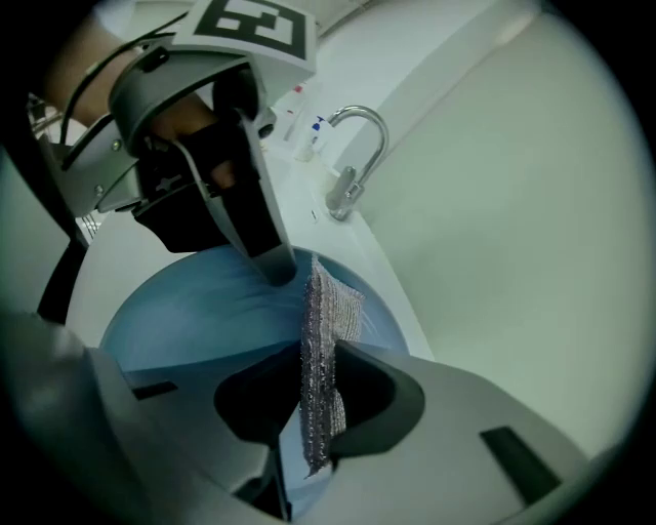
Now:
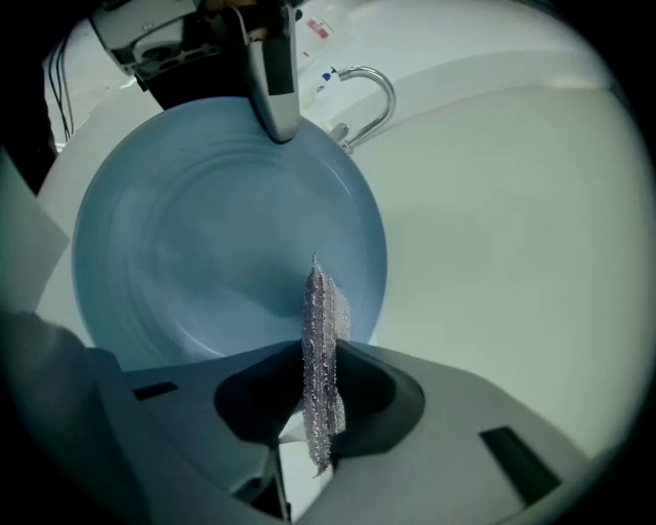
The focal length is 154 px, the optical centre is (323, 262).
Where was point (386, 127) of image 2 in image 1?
[385, 155]
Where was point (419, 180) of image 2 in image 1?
[435, 194]
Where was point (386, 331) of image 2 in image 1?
[449, 359]
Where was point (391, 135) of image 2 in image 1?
[392, 161]
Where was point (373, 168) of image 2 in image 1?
[386, 197]
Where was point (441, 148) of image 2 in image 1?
[442, 155]
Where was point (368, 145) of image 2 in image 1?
[374, 177]
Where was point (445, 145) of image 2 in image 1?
[445, 150]
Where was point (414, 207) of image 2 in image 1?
[439, 222]
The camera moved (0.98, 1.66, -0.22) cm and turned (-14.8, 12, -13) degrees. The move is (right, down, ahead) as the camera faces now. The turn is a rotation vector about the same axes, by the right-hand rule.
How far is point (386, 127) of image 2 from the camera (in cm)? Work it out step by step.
In image 1: (385, 155)
Lens distortion: too large to triangulate
Depth: about 45.6 cm
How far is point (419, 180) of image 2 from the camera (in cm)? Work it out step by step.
In image 1: (435, 194)
Lens distortion: too large to triangulate
Depth: about 39.1 cm
